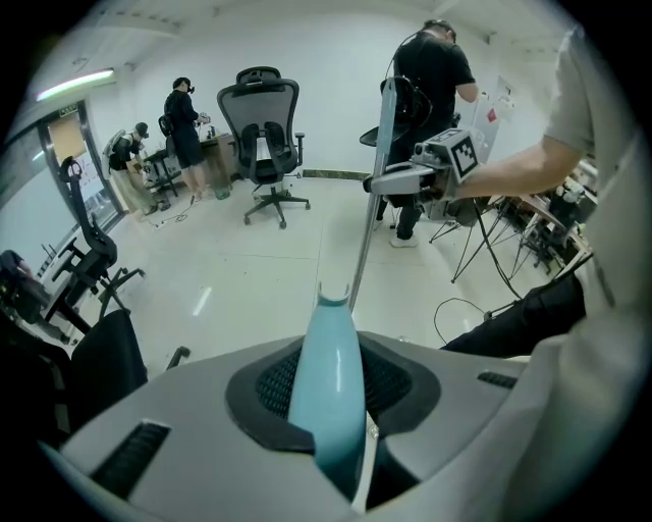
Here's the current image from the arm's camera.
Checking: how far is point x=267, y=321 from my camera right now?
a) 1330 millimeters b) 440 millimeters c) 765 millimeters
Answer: c
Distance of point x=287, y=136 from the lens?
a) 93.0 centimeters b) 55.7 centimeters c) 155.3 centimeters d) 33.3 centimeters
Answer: a
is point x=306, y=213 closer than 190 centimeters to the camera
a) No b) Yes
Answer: b
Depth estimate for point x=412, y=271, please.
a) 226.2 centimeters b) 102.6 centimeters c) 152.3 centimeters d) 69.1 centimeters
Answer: b
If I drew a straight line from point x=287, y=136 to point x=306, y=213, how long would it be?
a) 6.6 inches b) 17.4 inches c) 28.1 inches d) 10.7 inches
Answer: c
